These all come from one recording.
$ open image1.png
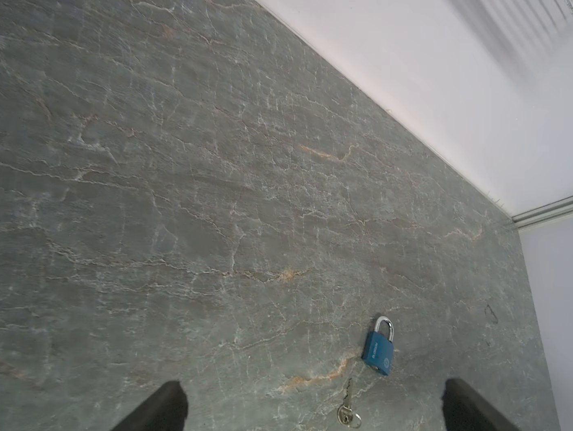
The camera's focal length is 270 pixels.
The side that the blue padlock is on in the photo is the right.
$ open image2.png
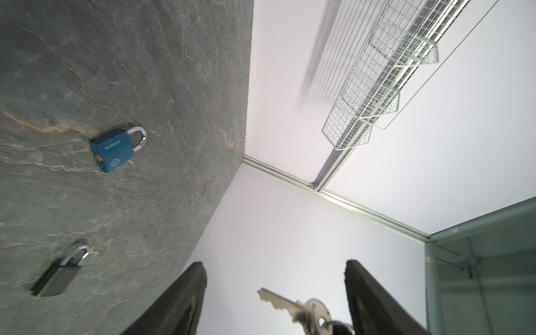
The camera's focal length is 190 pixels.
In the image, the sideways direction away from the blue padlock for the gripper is right.
